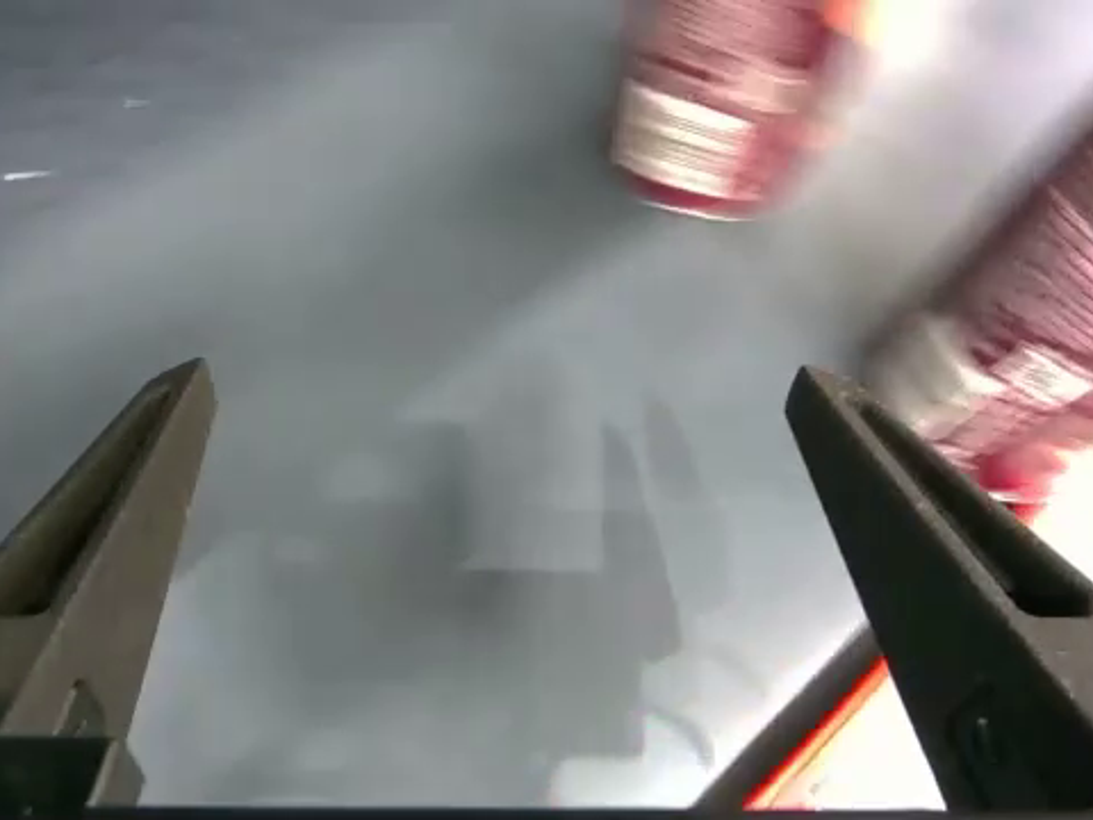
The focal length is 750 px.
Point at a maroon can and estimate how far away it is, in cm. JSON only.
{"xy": [727, 80], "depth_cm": 22.3}
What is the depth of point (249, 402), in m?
0.245
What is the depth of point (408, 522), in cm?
22.3
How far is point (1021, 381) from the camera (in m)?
0.162
